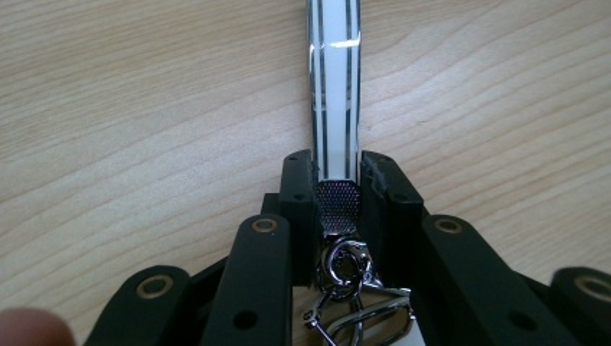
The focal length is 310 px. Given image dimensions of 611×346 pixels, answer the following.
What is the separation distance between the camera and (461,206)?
114 mm

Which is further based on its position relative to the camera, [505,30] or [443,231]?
[505,30]

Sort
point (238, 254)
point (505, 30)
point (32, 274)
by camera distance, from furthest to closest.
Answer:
point (505, 30), point (32, 274), point (238, 254)

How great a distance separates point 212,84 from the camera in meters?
0.11

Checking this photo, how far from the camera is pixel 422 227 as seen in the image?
0.238ft

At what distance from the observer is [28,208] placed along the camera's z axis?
10.4cm

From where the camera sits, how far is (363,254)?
0.09 m

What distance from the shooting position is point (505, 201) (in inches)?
4.53

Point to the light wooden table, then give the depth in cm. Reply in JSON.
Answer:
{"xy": [144, 108], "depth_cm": 11.1}

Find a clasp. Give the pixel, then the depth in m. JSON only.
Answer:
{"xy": [349, 289], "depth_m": 0.091}

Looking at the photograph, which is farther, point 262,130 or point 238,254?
point 262,130

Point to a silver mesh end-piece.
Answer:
[339, 205]

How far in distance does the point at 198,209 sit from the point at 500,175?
0.364ft

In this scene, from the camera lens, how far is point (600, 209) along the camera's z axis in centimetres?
11.7

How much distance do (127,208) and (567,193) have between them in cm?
16.0

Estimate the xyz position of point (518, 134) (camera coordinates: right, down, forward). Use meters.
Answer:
(0.082, -0.015, 0.119)

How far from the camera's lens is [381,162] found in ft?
0.29

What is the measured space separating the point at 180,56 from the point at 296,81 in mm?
43

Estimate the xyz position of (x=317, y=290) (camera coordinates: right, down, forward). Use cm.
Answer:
(0.4, 3.4, 9.2)

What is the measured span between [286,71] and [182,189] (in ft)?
0.19
